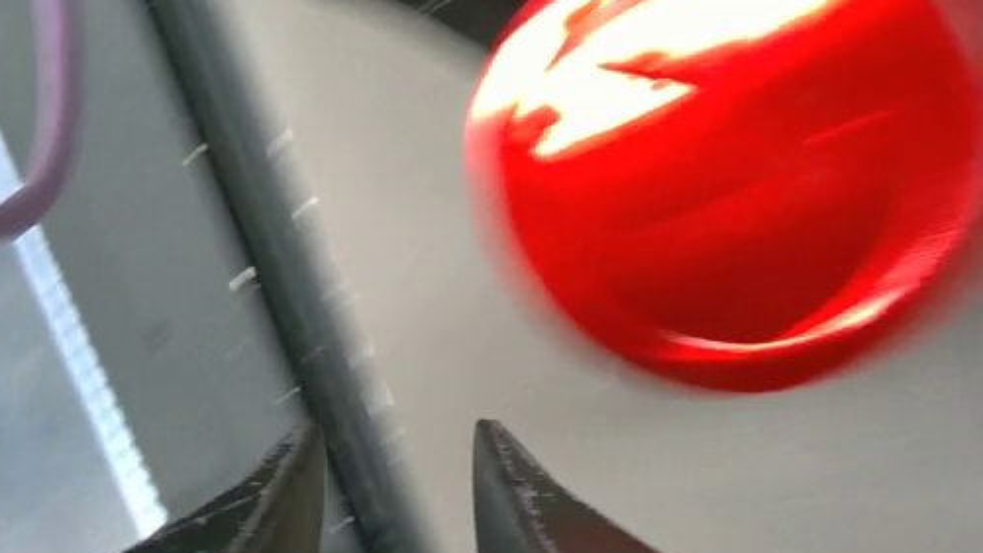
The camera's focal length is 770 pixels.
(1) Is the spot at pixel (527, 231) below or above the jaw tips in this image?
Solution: above
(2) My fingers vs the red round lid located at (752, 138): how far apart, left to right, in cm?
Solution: 4.3 right
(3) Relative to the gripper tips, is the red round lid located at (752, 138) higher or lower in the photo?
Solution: higher
